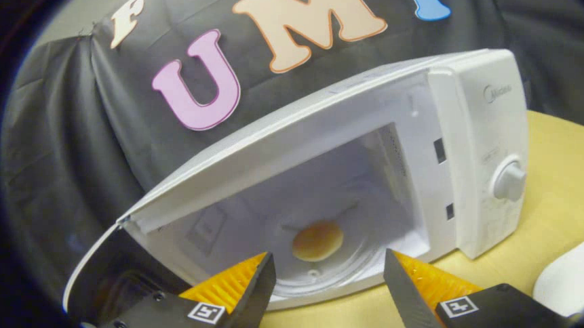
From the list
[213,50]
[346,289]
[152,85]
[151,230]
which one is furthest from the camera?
[152,85]

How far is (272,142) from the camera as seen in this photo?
14.7 centimetres

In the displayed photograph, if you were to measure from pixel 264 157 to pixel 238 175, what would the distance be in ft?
0.09

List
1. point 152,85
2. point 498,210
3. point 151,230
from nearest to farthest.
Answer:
point 498,210 < point 151,230 < point 152,85

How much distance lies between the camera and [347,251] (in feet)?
0.81

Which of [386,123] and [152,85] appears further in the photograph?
[152,85]

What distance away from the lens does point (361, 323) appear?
17.9cm

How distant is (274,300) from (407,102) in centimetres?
28.3

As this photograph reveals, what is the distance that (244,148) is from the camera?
5.86 inches

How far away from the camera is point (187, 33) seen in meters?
0.49

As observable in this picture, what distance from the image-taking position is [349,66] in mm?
508

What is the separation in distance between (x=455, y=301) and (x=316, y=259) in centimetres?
22.3

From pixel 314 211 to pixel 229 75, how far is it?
18.36 inches

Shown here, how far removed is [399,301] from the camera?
0.09 metres

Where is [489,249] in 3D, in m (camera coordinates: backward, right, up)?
(-0.164, 0.240, -0.126)

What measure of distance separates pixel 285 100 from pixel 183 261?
0.49m

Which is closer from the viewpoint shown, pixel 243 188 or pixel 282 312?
pixel 243 188

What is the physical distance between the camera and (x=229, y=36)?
1.617ft

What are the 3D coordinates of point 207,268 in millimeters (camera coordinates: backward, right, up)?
(-238, -116, -153)

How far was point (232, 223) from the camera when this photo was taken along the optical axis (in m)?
0.38

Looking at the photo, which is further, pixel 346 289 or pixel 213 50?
pixel 213 50

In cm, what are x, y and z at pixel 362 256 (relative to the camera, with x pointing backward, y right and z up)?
(-22.9, 8.1, -12.7)

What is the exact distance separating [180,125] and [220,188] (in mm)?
579
